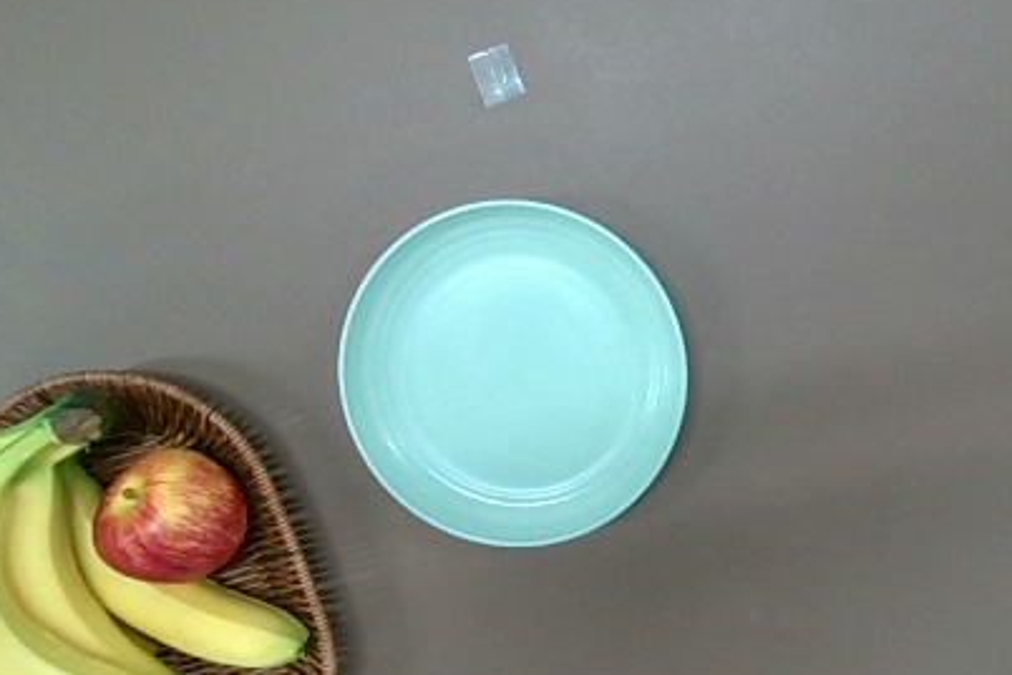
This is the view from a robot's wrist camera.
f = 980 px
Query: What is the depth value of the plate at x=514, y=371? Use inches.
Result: Approximately 22.5 inches.
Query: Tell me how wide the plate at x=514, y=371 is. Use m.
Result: I'd put it at 0.199 metres.
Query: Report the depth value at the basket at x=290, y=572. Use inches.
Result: Estimated at 23.2 inches.
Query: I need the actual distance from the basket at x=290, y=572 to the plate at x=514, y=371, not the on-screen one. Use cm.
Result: I get 18.5 centimetres.
